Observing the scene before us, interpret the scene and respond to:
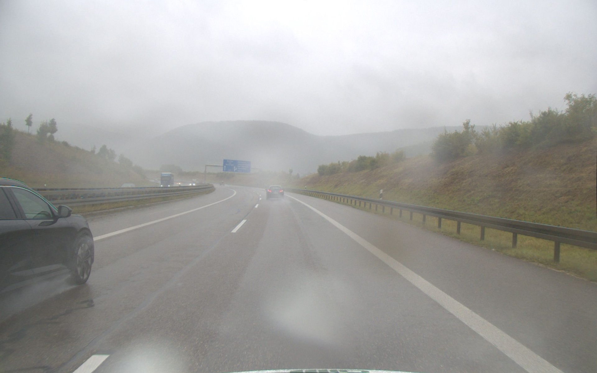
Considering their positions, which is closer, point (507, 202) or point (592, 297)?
point (592, 297)

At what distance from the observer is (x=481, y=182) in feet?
95.4

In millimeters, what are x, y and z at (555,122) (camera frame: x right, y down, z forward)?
(13627, -3145, 27127)

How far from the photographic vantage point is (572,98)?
86.6 feet

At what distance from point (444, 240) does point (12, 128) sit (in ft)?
250

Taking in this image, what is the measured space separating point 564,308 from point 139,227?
49.4ft

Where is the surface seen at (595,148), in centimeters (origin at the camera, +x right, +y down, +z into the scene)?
(1288, -146, 2210)

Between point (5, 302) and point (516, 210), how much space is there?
65.6ft

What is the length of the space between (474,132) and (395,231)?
27.4 metres

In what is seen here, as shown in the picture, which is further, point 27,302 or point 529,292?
point 529,292

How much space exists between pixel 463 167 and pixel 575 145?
10.9m

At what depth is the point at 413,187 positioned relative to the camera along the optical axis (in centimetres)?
3995

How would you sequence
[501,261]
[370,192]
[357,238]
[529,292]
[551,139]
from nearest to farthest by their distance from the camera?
[529,292]
[501,261]
[357,238]
[551,139]
[370,192]

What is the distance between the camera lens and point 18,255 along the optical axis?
18.2ft

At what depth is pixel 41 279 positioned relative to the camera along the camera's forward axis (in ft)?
19.2

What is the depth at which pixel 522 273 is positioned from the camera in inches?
353

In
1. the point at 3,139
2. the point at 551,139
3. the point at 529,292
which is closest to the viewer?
the point at 529,292

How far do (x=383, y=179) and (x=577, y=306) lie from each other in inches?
1887

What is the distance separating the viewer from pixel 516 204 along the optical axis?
21764 mm

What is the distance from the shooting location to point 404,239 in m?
14.8

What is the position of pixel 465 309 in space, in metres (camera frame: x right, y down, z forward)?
(2.06, 1.52, 6.37)

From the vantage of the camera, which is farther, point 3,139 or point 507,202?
point 3,139

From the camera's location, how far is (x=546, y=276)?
28.2 feet
